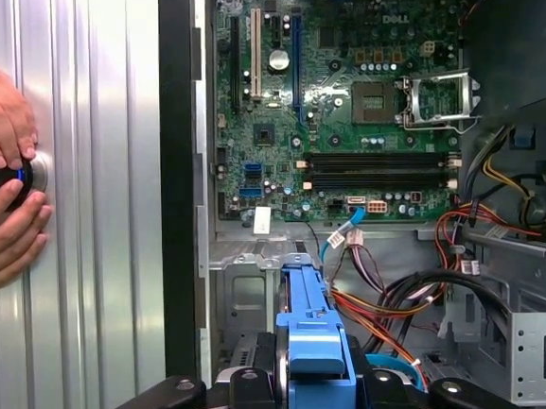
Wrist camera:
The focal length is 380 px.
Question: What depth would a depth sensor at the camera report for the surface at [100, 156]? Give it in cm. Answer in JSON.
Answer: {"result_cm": 40.1}

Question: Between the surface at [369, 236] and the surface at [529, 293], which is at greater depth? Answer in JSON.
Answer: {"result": "surface at [369, 236]"}

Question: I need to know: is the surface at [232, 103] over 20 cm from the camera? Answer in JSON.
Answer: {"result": true}

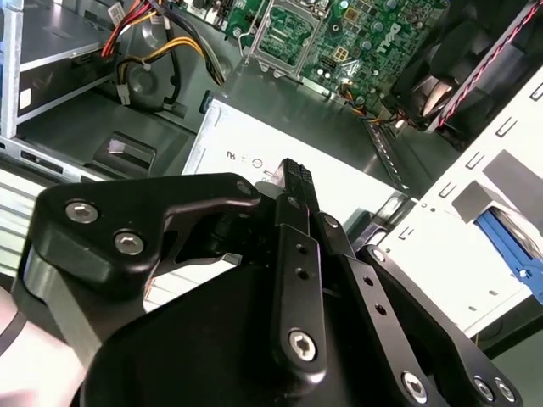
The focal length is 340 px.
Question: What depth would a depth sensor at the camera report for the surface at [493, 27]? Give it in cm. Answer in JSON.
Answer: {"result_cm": 18.9}

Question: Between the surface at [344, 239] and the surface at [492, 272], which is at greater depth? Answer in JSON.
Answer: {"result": "surface at [492, 272]"}

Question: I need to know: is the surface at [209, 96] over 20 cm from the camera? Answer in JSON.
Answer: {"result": true}

